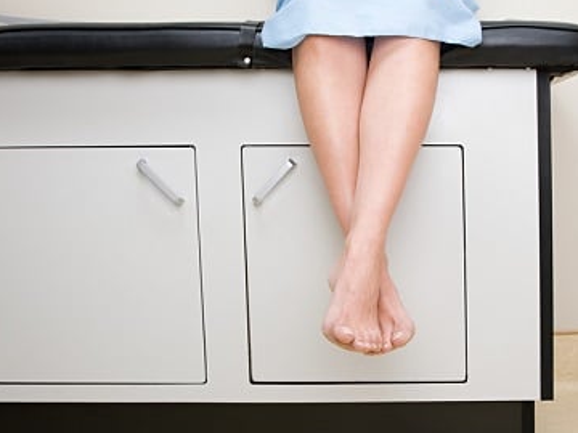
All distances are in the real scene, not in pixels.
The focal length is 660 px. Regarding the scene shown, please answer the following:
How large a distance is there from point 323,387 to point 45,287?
1.46ft

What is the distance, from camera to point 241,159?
3.18 feet

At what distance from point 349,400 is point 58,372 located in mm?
444

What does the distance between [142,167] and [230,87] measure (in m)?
0.17

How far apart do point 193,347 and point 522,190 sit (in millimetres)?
540

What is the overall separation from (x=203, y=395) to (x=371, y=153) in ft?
1.47

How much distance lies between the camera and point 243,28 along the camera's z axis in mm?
927

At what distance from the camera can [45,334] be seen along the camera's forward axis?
103cm

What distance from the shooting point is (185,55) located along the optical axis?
0.93m

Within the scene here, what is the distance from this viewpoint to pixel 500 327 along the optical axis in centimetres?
96

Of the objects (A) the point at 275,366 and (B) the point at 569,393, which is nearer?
(A) the point at 275,366

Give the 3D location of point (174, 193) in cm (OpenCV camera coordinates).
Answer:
(-17, -3, 98)

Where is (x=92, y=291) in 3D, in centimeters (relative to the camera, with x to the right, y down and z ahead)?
(-29, 11, 102)

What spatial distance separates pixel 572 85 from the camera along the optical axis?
138 centimetres

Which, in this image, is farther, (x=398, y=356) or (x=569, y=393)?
(x=569, y=393)

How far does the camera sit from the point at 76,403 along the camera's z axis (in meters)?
1.06

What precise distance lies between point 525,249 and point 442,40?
12.8 inches

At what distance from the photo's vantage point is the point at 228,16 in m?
1.45

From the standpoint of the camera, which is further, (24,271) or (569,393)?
(569,393)

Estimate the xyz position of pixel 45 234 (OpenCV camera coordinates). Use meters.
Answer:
(-0.36, 0.03, 1.02)

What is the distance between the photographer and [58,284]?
1023 mm
